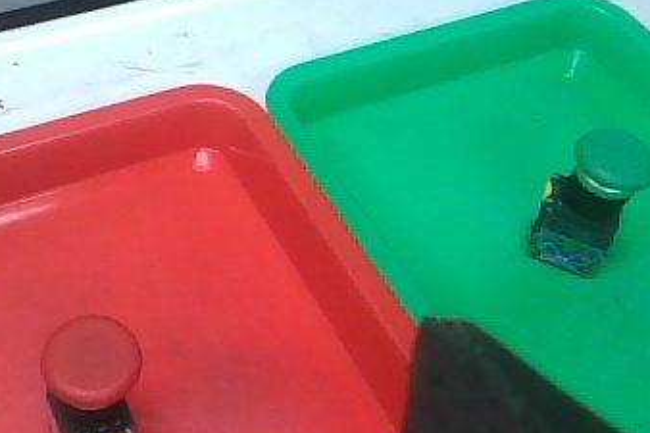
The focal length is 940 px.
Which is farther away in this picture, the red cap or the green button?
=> green button
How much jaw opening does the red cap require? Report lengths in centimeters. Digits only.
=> 3.8
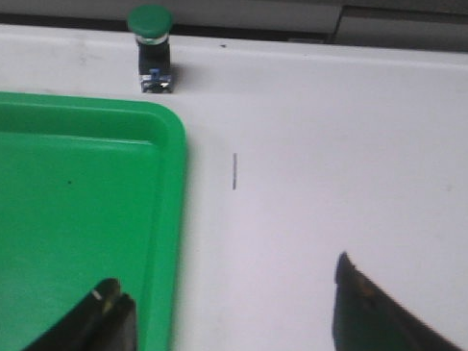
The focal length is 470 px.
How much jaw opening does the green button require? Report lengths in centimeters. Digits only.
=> 3.7
